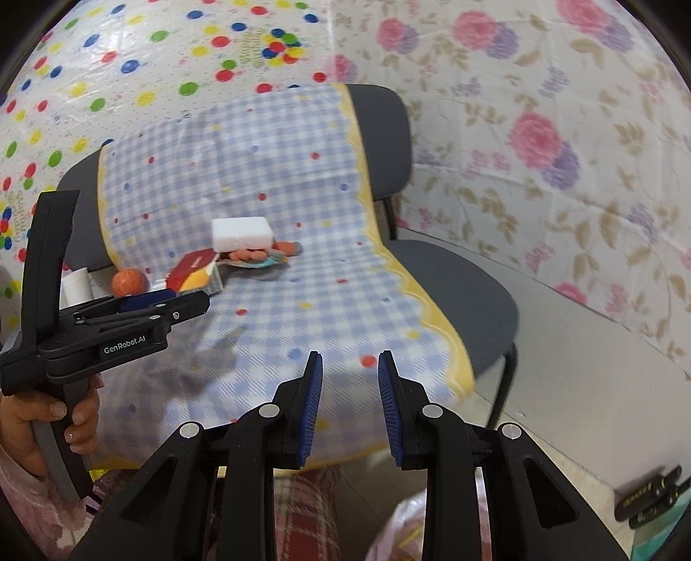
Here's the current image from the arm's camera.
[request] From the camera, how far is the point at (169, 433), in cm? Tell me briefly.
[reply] The camera is separated from the point at (169, 433) by 19.5 centimetres.
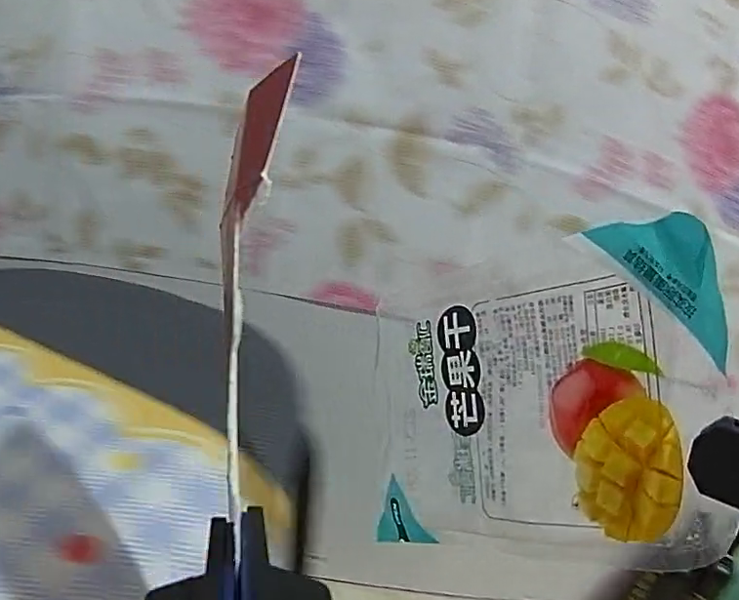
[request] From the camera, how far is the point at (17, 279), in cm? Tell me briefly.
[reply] The camera is separated from the point at (17, 279) by 41.5 centimetres.
